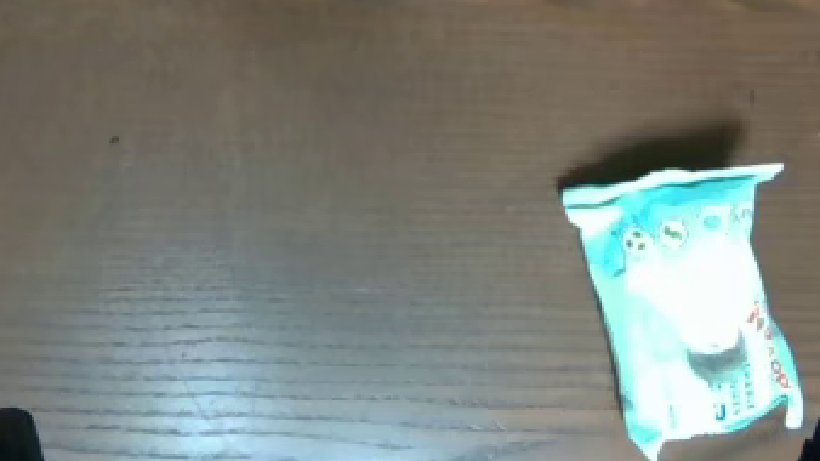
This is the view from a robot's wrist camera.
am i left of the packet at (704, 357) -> Yes
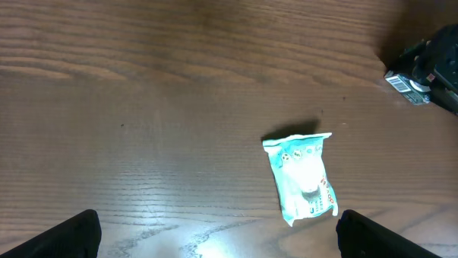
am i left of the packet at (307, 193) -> Yes
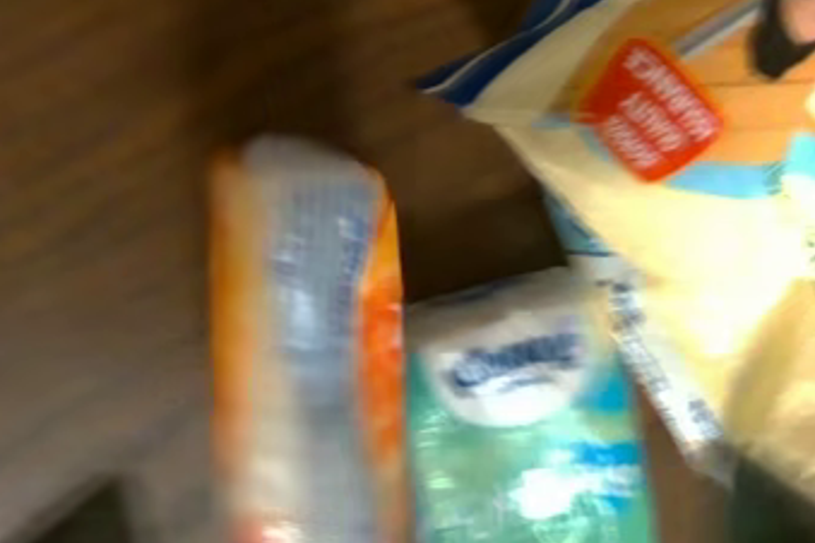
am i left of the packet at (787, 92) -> Yes
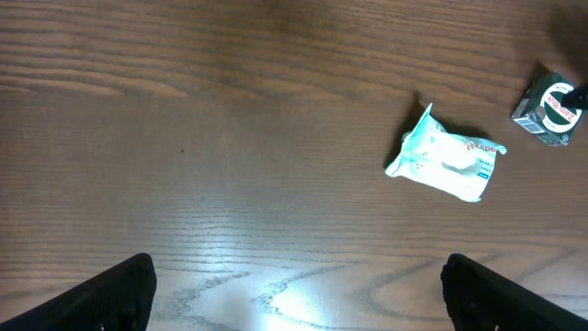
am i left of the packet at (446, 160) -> Yes
